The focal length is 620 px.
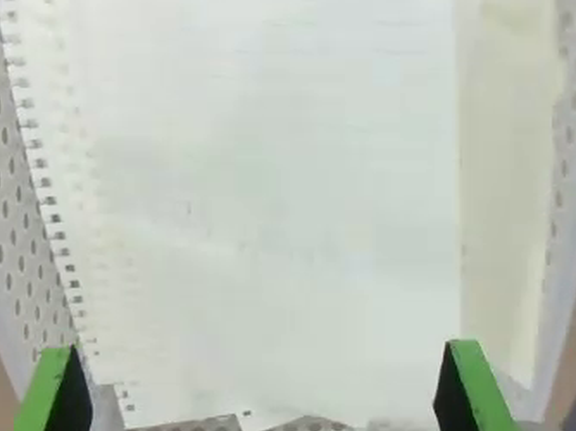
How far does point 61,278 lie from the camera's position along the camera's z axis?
260mm

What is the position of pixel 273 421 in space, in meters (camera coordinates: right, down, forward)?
(-0.008, 0.103, 0.301)

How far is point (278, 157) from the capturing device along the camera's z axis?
22.4 centimetres

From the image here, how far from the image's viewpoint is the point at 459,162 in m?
0.219

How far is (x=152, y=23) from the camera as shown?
20.1 cm

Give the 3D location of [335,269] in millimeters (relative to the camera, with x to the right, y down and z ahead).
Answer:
(19, 22, 249)

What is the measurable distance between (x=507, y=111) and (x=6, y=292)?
191mm

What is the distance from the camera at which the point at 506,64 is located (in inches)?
7.75

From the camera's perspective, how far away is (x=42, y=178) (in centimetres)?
23.6

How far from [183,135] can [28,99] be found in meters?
0.062

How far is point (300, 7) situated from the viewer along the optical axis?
197 mm

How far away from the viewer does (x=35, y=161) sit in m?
0.232

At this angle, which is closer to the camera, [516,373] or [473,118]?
[473,118]

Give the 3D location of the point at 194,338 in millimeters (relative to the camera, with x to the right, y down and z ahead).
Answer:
(-42, 55, 273)

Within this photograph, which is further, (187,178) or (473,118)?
(187,178)

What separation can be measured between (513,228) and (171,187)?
128mm

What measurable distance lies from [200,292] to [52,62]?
11.0 cm

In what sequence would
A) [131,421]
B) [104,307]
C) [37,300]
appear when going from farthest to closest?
[131,421] > [104,307] > [37,300]

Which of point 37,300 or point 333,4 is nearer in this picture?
point 333,4

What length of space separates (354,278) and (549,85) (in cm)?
10.8

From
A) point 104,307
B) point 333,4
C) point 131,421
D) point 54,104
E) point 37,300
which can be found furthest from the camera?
point 131,421

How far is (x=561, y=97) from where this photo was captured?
0.193m

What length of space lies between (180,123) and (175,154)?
1.3 cm
